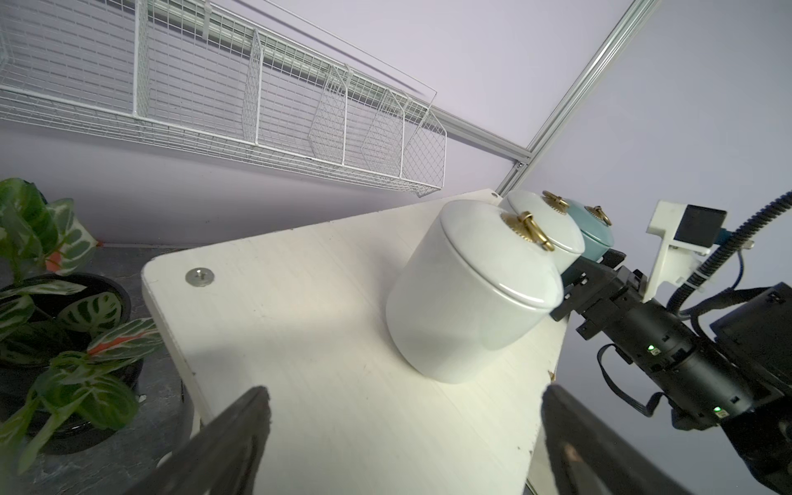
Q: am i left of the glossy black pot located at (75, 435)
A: No.
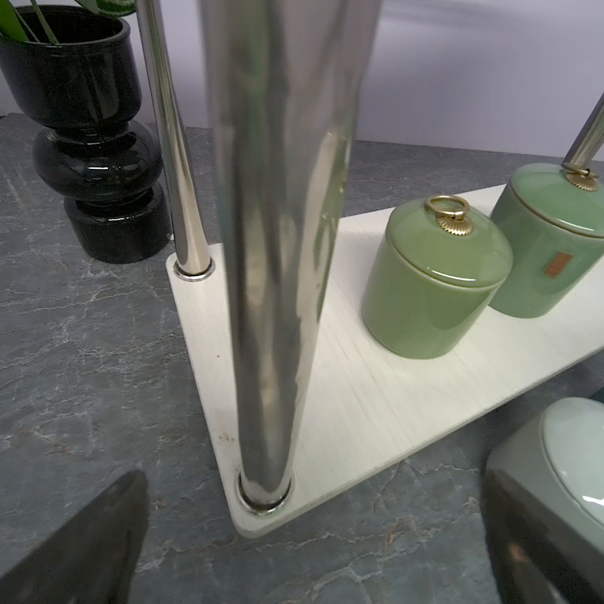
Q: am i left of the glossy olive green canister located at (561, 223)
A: Yes.
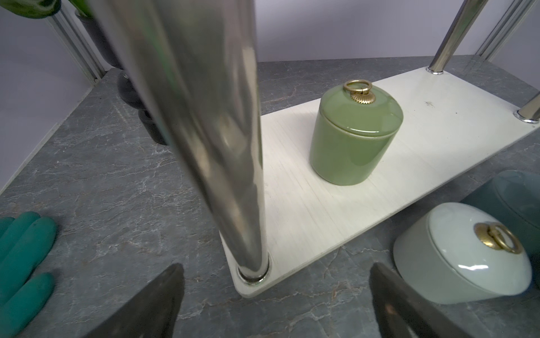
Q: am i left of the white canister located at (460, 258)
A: Yes.
